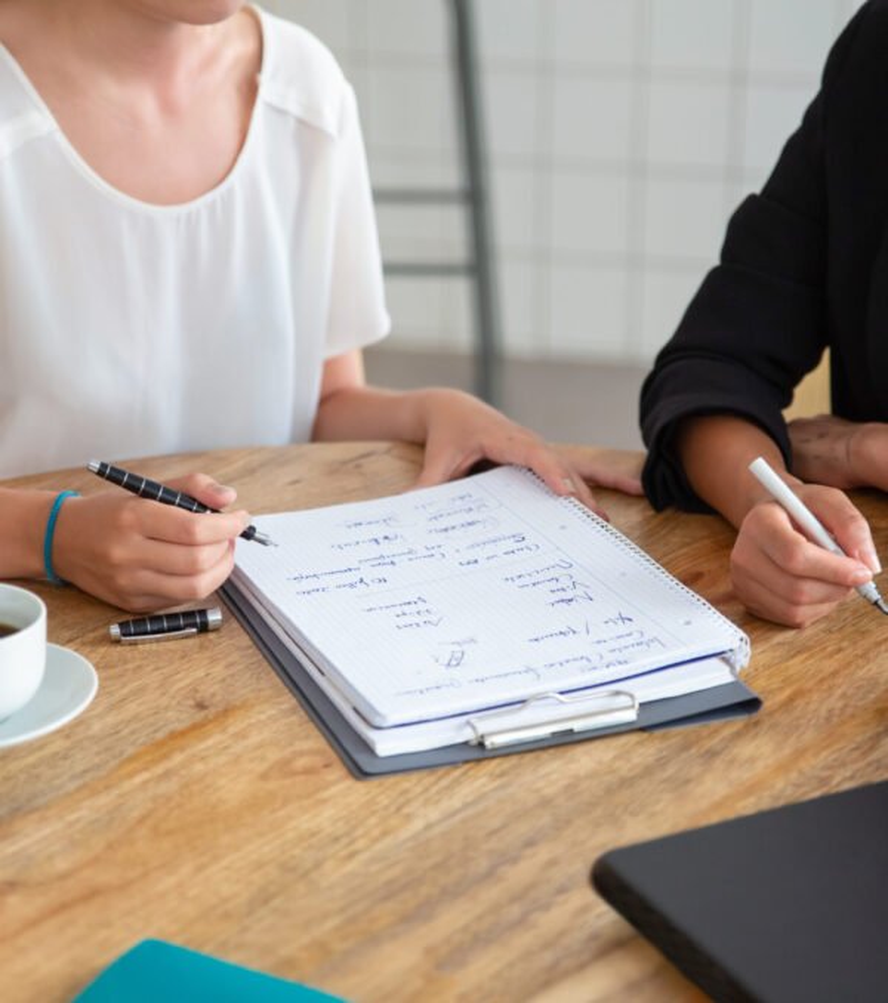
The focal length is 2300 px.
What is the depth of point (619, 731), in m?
1.28
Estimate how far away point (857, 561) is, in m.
1.39
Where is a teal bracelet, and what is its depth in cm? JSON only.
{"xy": [52, 534], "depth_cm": 145.9}
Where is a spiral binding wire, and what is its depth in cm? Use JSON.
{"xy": [660, 571], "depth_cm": 144.8}
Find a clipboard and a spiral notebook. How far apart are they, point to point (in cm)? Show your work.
Clipboard: at (486, 724), depth ≈ 126.8 cm
Spiral notebook: at (478, 619), depth ≈ 137.9 cm
Gap across the image ≈ 5.2 cm
Depth gap = 137.9 - 126.8 = 11.1 cm
Distance = sqrt(gap across the image^2 + depth gap^2) = sqrt(5.2^2 + 11.1^2) = 12.3 cm
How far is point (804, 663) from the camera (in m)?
1.36
